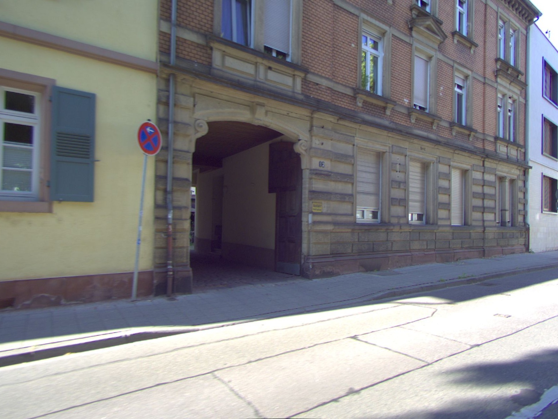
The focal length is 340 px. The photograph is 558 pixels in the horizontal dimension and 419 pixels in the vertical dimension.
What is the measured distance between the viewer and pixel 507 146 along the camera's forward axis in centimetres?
1585

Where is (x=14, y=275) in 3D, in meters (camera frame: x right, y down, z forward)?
(-4.21, 1.00, 5.52)

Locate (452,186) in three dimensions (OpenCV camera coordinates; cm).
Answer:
(695, -86, 1365)

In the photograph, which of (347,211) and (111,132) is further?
(347,211)

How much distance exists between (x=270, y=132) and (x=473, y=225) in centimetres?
938

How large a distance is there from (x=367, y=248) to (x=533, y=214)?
12.9 m

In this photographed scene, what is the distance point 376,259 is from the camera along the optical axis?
10.4 metres

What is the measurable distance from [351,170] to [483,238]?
27.3 feet

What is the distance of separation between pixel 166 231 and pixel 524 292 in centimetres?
771

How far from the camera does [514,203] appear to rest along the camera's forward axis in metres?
16.3

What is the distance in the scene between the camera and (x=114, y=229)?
634 cm

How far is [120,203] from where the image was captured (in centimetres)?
641

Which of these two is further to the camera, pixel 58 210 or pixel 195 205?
pixel 195 205

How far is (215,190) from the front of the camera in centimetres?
1532

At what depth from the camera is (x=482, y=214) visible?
14.5m

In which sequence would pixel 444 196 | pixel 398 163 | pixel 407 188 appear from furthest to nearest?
pixel 444 196, pixel 407 188, pixel 398 163

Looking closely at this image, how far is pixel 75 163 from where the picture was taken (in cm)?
596

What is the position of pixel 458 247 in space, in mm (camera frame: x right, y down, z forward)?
(6970, 1426, 13189)

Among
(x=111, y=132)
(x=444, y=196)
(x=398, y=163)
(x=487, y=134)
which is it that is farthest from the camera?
(x=487, y=134)

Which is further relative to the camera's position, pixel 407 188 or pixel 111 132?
pixel 407 188

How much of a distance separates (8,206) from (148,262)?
7.64 ft

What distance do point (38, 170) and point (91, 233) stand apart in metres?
1.28

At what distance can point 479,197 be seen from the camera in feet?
47.3
